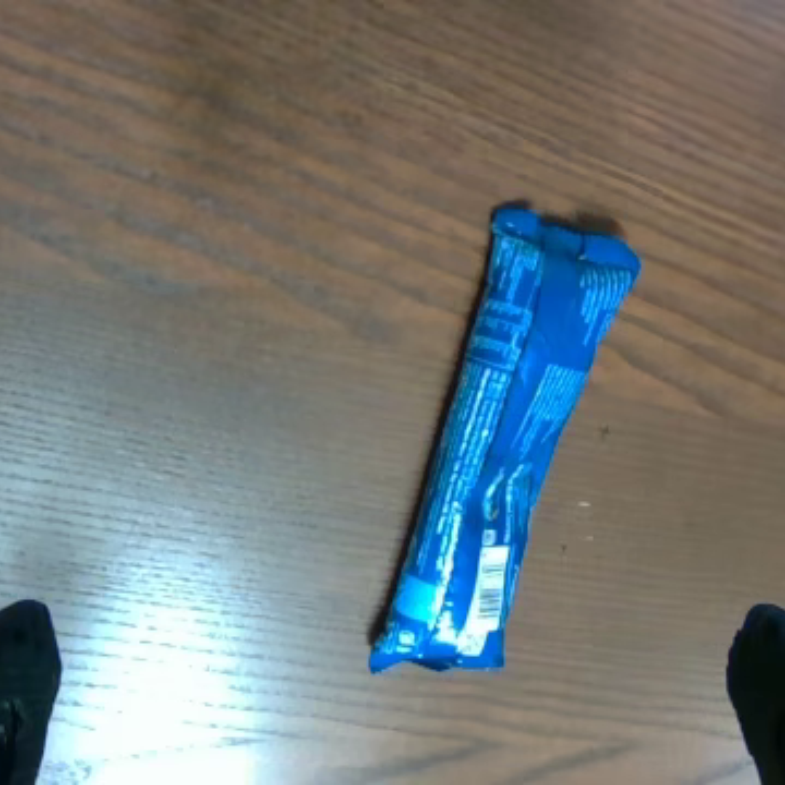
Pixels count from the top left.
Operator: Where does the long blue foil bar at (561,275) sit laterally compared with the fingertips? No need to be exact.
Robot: 0.07 metres to the right, approximately.
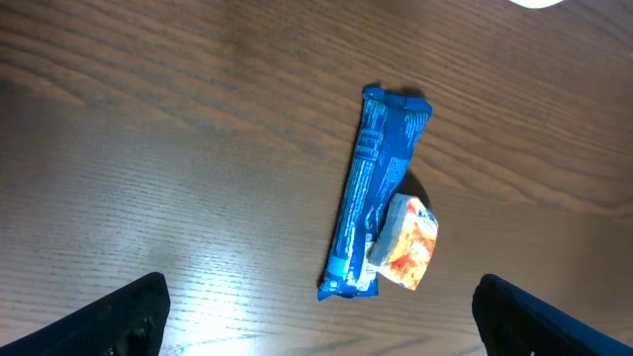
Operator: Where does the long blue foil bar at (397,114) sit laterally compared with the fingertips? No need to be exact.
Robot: 0.07 metres to the right, approximately.
